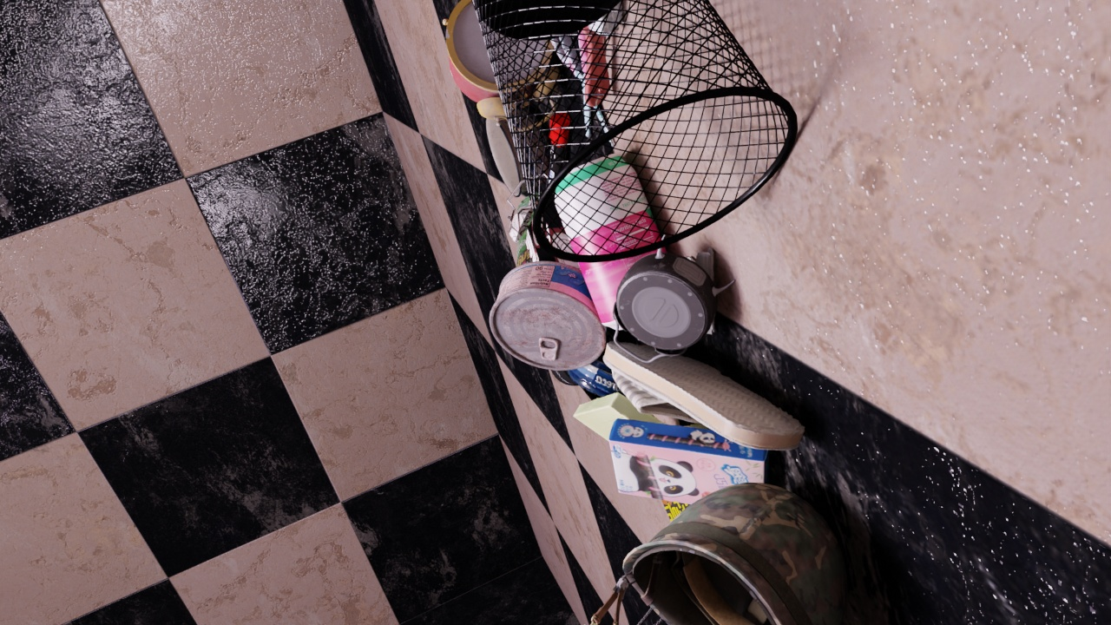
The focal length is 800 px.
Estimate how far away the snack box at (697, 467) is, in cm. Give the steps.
Edges: (611, 456), (764, 474)
Physical size ≈ 15.5 cm
Size in pixels = √((764 - 611)² + (474 - 456)²) = 154 px
Depth = focal length · physical size / size in pixels = 800 · 15.5 / 154 = 80.5 cm
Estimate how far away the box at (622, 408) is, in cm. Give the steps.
Edges: (573, 413), (674, 422)
Physical size ≈ 11.5 cm
Size in pixels = √((674 - 573)² + (422 - 413)²) = 101 px
Depth = focal length · physical size / size in pixels = 800 · 11.5 / 101 = 91.1 cm
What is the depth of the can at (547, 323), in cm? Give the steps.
Edges: (489, 327), (604, 327)
Physical size ≈ 12.7 cm
Size in pixels = 604 - 489 = 115 px
Depth = focal length · physical size / size in pixels = 800 · 12.7 / 115 = 88.3 cm
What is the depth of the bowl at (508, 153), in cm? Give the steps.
Edges: (485, 99), (521, 195)
Physical size ≈ 13.8 cm
Size in pixels = √((521 - 485)² + (195 - 99)²) = 103 px
Depth = focal length · physical size / size in pixels = 800 · 13.8 / 103 = 107.2 cm
